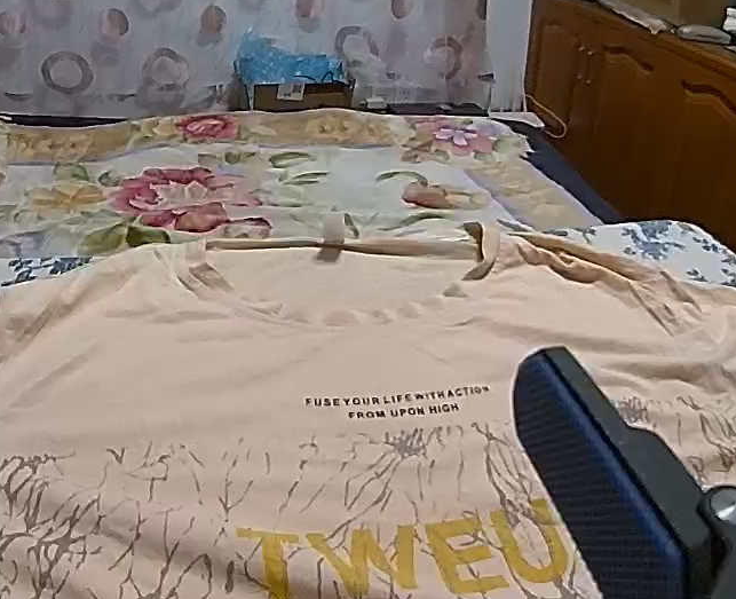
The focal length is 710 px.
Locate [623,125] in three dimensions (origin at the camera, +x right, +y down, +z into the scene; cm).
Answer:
(74.3, -45.6, 189.0)

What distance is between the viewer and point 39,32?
6.022ft

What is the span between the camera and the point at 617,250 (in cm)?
55.5

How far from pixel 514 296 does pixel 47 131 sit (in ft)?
3.901

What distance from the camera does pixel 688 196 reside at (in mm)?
1674

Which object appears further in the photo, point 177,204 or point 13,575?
point 177,204

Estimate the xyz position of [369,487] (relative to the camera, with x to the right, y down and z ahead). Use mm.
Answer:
(3, 88, 325)

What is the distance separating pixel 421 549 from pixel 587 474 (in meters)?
0.220

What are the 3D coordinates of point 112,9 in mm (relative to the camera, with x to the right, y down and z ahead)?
(-742, -850, 1869)

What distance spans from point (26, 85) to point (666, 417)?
2.068m

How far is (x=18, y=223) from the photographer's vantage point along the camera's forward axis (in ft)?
3.393

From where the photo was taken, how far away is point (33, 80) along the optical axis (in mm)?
1904

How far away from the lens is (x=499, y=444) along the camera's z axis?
355mm

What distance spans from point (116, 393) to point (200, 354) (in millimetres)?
58

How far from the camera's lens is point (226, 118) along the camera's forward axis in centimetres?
147.2

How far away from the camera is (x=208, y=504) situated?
11.86 inches

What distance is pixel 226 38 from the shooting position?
201.3 cm

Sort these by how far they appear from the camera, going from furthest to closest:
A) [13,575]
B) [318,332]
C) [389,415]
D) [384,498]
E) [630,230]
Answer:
1. [630,230]
2. [318,332]
3. [389,415]
4. [384,498]
5. [13,575]

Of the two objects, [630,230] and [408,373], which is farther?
[630,230]

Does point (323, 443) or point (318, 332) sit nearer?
point (323, 443)

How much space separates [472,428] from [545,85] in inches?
83.38

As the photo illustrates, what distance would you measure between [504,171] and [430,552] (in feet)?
3.971

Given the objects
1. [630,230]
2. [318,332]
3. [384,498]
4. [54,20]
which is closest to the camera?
[384,498]
